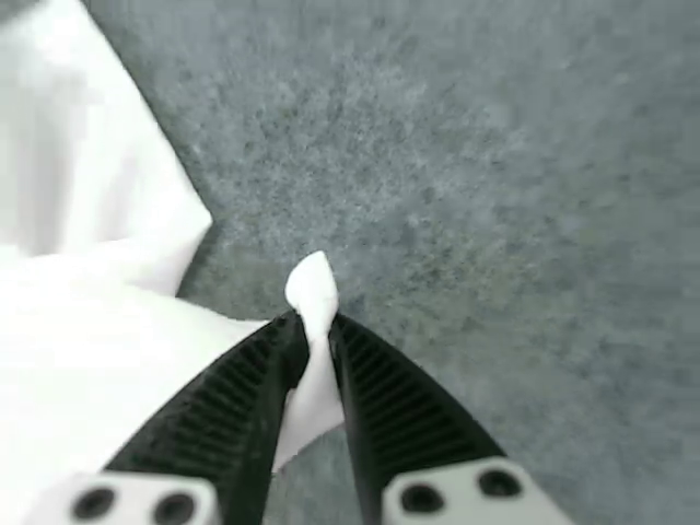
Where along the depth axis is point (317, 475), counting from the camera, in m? 0.181 m
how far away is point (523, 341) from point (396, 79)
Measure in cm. 9.9 cm
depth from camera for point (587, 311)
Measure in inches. 6.8 in
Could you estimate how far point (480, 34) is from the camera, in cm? 15.5 cm
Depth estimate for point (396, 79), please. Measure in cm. 15.7 cm
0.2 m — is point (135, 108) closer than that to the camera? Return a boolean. true
